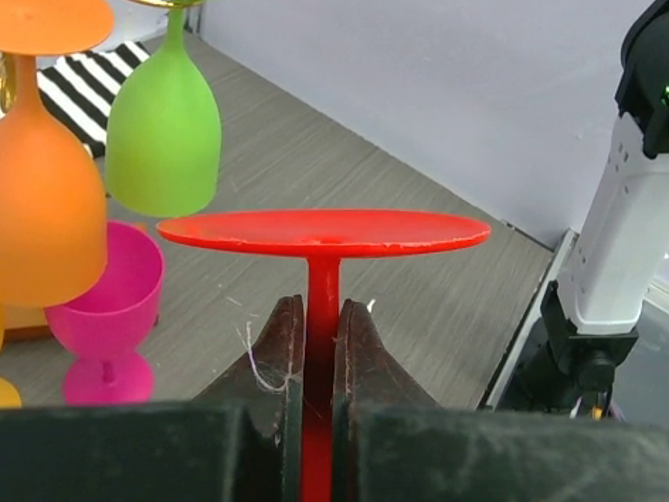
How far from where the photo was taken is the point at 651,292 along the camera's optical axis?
30.24 inches

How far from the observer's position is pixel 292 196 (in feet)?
2.355

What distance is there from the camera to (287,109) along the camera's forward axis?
84.9 centimetres

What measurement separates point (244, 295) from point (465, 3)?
484 mm

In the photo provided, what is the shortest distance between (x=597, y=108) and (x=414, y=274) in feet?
1.067

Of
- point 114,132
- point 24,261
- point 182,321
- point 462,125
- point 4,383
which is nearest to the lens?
point 24,261

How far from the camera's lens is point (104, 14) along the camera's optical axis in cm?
24.9

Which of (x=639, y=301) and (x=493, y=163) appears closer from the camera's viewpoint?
(x=639, y=301)

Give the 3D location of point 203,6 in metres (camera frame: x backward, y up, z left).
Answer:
(-0.959, 0.426, 0.229)

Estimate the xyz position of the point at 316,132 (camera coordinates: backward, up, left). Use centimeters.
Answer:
(-82.9, 17.7, 2.7)

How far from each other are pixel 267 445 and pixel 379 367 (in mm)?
54

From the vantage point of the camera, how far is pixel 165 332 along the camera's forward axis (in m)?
0.535

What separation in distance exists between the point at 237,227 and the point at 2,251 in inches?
9.14

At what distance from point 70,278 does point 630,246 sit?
1.277 ft

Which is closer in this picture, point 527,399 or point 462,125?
point 527,399

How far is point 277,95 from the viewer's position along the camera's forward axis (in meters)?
0.869

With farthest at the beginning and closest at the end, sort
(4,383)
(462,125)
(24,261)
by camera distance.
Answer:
(462,125)
(4,383)
(24,261)

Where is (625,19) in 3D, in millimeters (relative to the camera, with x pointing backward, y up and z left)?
(-651, 273, -343)

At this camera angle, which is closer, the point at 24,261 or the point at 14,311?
the point at 24,261

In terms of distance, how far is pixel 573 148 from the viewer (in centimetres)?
76.2

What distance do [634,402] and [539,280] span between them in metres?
0.183

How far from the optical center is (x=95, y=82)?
756 mm

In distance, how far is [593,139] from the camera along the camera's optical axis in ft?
2.438
